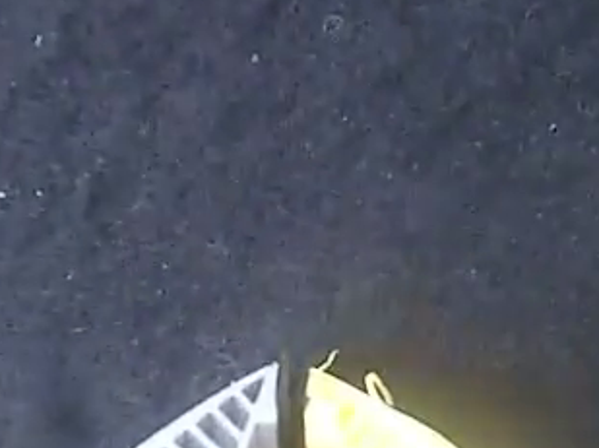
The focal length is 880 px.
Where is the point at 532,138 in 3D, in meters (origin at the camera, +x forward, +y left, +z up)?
(0.140, -0.037, 0.014)

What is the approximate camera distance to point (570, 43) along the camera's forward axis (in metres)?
0.142

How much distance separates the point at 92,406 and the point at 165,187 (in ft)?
0.119

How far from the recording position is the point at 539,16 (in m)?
0.143

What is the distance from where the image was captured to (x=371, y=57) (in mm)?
144

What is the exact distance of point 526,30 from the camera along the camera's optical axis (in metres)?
0.143

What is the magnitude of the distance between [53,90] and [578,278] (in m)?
0.089

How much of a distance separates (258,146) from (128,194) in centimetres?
2.2

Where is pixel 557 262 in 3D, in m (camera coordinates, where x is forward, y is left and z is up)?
(0.137, -0.041, -0.006)

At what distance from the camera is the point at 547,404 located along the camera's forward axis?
0.135 metres

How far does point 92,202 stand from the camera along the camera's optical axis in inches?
5.70

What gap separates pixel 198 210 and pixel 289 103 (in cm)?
2.3

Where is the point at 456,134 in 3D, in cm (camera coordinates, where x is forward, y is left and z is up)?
(14.1, -2.5, 1.4)

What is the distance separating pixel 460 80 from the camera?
5.61 inches

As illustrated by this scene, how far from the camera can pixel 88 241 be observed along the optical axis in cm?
14.4

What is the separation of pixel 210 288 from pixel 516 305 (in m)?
0.049

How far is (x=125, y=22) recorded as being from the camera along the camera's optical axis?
0.486 feet

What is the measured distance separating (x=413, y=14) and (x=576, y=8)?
2.6 centimetres
